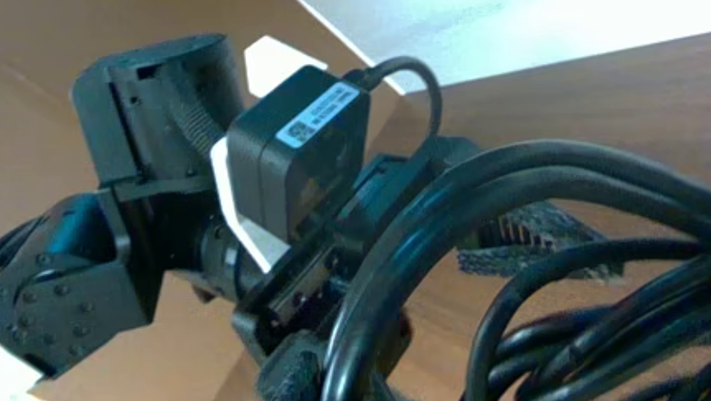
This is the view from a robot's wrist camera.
estimated depth of point 340,43: 105.6 cm
point 170,167 depth: 23.2 cm
sensor-to-point 497,81 distance: 87.6 cm
point 141,160 distance from viewpoint: 23.3 cm
point 233,40 distance from viewpoint: 95.5 cm
